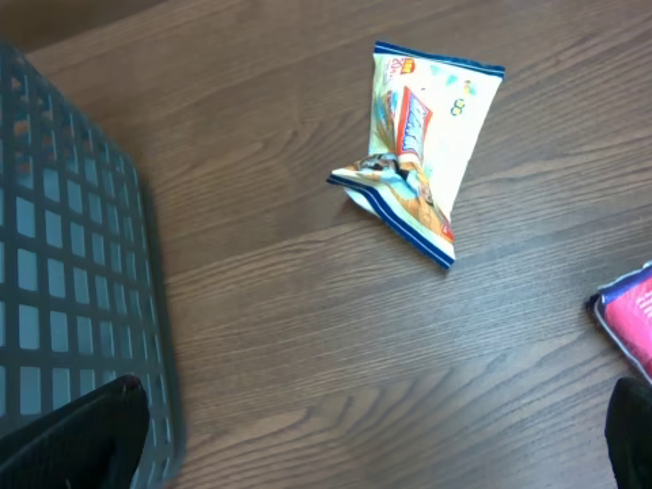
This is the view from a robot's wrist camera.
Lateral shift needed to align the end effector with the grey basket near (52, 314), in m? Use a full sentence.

The lateral shift required before the jaws line up with the grey basket near (52, 314) is 0.20 meters left.

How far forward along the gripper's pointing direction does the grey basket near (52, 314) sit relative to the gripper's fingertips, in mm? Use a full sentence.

Along the tool axis, the grey basket near (52, 314) sits beyond the tool tip by 156 millimeters.

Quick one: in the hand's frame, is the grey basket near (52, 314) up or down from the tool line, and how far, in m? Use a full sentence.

For the arm to point straight at the grey basket near (52, 314), its up/down shift in the gripper's own frame is 0.09 meters down.

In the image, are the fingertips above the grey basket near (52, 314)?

No.

